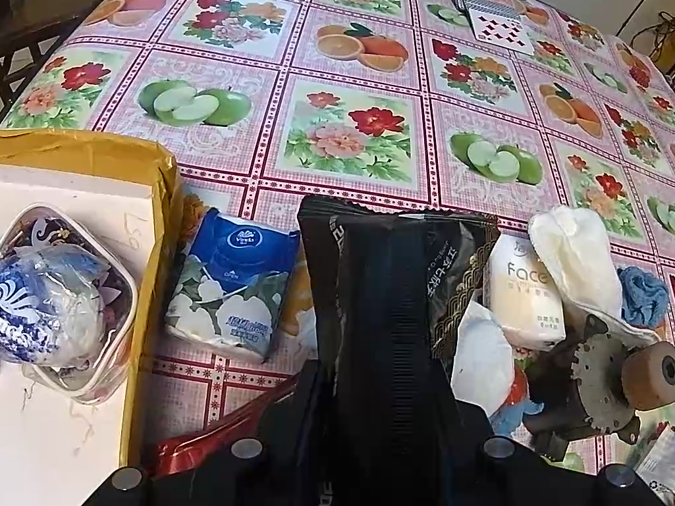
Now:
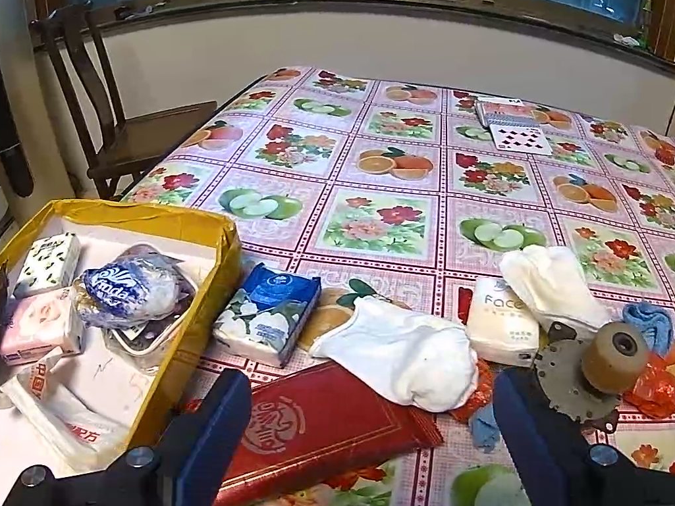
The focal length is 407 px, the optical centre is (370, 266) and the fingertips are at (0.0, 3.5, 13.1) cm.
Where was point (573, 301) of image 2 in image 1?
[599, 283]
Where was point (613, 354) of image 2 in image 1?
[661, 384]
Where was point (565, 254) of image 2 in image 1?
[589, 220]
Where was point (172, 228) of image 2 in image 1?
[80, 161]
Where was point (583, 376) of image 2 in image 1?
[621, 389]
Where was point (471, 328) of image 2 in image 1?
[497, 313]
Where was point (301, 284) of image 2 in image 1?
[276, 243]
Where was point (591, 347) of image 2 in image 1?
[638, 366]
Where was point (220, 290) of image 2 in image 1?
[166, 261]
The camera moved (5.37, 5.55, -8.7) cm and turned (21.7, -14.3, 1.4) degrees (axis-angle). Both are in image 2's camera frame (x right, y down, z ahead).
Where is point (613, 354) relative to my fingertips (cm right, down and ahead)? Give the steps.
Same point in image 1: (661, 384)
Lens distortion: too large to triangulate
Estimated depth ≈ 17.0 cm
Right of the camera ≈ 11.9 cm
Down from the camera ≈ 4.3 cm
Offset = (right, down, depth) − fingertips = (11.9, 4.3, 17.0) − (0.0, 3.5, 13.1) = (11.9, 0.8, 3.9) cm
Between the fingers? no
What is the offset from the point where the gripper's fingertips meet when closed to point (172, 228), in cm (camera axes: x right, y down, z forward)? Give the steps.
Same point in image 1: (80, 161)
Lens distortion: too large to triangulate
Estimated depth ≈ 32.1 cm
Right of the camera ≈ -17.2 cm
Down from the camera ≈ -3.3 cm
Offset = (right, down, depth) − fingertips = (-17.2, -3.3, 32.1) − (0.0, 3.5, 13.1) = (-17.2, -6.8, 19.0) cm
Between the fingers? no
